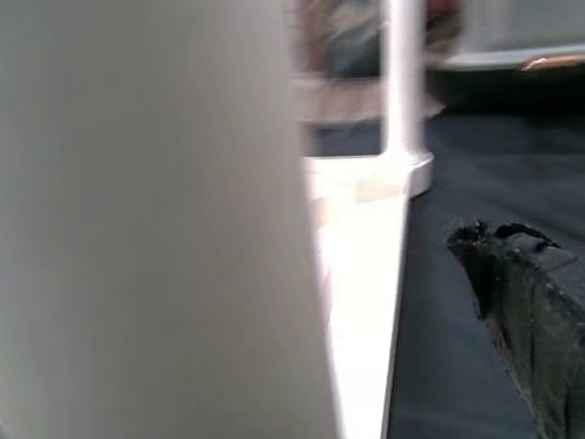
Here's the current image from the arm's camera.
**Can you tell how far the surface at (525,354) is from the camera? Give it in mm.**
80 mm, roughly.

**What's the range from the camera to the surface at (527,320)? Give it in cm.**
Approximately 7.7 cm.

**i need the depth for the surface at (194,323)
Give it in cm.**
5.1 cm.

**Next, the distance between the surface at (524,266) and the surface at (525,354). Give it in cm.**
Approximately 1.4 cm.

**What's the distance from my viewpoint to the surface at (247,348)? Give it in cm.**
Looks like 5.4 cm.

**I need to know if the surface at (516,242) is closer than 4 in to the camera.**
Yes.

